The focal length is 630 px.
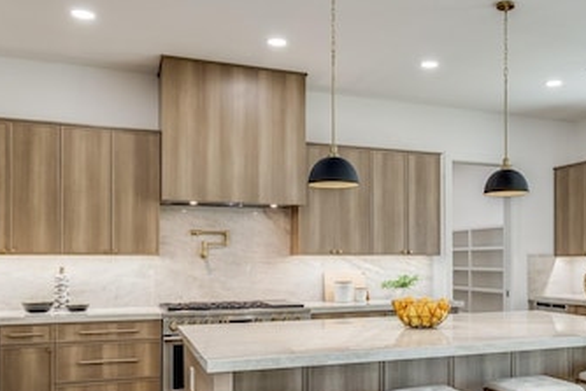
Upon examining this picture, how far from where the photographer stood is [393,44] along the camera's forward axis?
481 centimetres

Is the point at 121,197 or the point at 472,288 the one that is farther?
the point at 472,288

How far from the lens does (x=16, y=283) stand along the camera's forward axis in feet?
18.1

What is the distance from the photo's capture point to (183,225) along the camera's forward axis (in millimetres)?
5844

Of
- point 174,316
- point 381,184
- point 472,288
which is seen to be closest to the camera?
point 174,316

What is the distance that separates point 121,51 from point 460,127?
11.1 ft

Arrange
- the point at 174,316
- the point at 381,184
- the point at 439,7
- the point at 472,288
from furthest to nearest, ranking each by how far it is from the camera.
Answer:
the point at 472,288
the point at 381,184
the point at 174,316
the point at 439,7

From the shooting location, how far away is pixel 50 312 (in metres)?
5.13

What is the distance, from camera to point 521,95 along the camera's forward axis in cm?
603

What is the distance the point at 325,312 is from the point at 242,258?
3.19 ft

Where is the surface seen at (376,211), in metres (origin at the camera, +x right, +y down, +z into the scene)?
(0.80, 0.15, 5.97)

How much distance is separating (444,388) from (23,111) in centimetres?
422

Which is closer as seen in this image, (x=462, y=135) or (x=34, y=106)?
(x=34, y=106)

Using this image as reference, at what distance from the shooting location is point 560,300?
607 centimetres

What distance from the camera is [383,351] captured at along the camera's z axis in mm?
2702

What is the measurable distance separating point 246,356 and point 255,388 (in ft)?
1.89

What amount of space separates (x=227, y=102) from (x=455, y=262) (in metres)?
4.26

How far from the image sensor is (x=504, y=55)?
16.0ft

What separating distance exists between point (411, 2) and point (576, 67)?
1952mm

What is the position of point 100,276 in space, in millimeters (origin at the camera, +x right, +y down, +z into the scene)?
(-1608, 707, 5678)

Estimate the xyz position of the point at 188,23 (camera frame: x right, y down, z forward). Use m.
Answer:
(-0.68, -1.16, 4.63)

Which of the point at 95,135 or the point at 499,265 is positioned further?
the point at 499,265

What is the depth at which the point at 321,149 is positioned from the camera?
19.2ft
